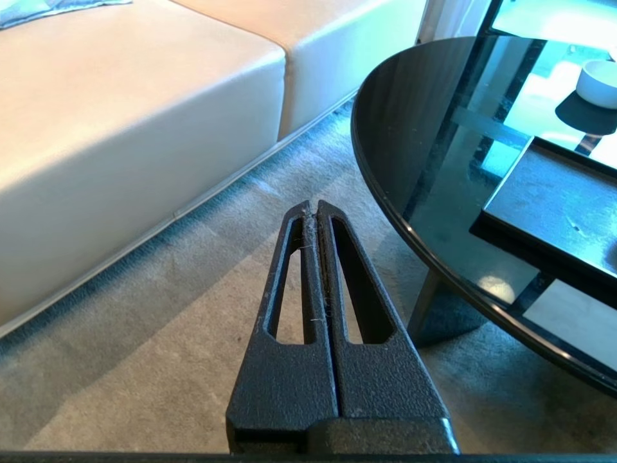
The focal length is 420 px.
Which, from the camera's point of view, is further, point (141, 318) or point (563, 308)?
point (141, 318)

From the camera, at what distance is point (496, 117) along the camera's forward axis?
2.523 feet

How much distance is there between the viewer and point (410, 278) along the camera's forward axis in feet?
3.56

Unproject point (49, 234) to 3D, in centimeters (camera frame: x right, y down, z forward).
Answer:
(-41.8, 0.5, 65.1)

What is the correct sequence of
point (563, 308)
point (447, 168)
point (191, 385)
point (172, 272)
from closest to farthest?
point (563, 308), point (447, 168), point (191, 385), point (172, 272)

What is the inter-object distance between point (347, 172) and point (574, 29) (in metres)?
1.54

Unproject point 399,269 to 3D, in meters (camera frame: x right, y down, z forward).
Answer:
(0.232, 0.099, 1.103)

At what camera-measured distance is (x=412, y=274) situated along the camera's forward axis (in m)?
1.09

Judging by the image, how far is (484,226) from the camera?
1.839ft

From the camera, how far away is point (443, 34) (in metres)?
2.02

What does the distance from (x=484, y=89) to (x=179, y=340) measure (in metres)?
0.79

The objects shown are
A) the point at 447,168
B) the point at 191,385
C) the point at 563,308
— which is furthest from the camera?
the point at 191,385

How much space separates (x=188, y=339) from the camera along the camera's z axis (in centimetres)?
87.6

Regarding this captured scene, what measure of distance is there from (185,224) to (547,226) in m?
0.85

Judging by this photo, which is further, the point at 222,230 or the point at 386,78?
the point at 222,230

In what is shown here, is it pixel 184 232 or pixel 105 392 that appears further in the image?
pixel 184 232

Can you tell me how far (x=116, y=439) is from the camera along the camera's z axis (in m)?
0.72

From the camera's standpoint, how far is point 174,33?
917mm

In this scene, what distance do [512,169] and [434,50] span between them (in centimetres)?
43.0

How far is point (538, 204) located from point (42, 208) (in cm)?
71.5

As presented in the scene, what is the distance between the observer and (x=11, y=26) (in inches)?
32.50

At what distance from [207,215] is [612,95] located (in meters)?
0.93

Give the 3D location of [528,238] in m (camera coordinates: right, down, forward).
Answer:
(0.269, 0.010, 0.536)
